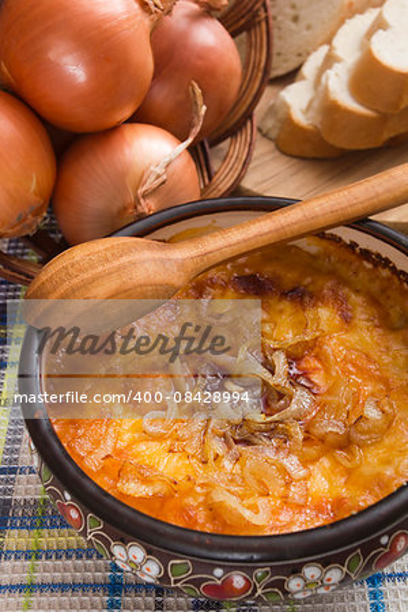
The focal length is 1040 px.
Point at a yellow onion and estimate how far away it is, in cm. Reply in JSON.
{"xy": [121, 180], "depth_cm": 50.3}
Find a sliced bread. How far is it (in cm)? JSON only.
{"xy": [295, 116], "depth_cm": 59.1}
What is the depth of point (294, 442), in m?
0.431
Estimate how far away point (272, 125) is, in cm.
60.8
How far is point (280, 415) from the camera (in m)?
0.437
